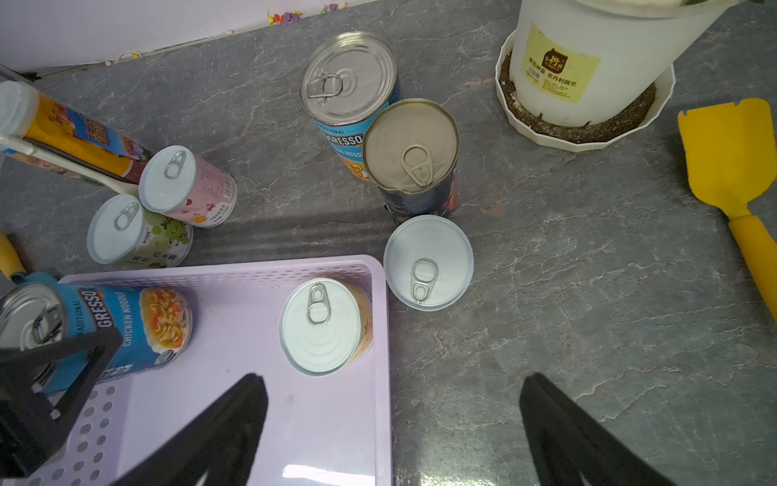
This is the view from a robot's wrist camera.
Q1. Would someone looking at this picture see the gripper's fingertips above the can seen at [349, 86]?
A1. no

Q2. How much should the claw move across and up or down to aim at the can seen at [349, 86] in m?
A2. 0.04 meters left, 0.09 meters up

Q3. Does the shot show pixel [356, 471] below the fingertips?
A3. yes

